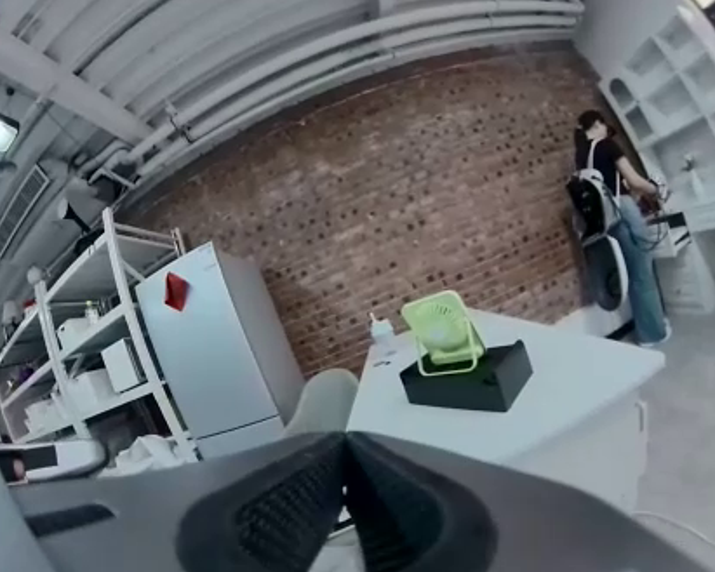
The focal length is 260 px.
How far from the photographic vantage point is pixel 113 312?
1075 millimetres

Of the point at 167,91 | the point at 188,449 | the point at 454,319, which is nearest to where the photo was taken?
the point at 454,319

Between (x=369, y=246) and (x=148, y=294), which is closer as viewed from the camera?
(x=148, y=294)

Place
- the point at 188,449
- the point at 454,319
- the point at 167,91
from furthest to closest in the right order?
1. the point at 167,91
2. the point at 188,449
3. the point at 454,319

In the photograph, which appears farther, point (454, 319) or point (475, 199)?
point (475, 199)

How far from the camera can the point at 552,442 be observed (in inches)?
11.56

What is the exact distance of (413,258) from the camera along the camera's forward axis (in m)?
1.676

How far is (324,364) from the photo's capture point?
1681 millimetres

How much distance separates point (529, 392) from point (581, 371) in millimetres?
110

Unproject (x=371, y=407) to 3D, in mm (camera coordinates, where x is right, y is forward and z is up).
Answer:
(39, 666, -327)

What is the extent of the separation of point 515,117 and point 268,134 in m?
1.860

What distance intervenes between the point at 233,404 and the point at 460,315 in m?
1.085

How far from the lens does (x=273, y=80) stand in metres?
1.477

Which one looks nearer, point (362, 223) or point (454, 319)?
point (454, 319)

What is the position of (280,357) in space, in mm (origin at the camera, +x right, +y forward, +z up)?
(-424, 1391, -395)

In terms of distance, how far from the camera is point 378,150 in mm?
1712

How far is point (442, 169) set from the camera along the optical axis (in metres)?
1.684

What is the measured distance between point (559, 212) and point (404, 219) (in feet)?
3.801

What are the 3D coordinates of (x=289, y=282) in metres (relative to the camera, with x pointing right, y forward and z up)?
(-0.451, 1.716, 0.025)

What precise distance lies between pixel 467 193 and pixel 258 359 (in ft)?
5.312

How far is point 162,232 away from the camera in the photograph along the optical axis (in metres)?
1.790

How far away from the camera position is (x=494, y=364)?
1.425 feet

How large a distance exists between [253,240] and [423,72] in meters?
1.822
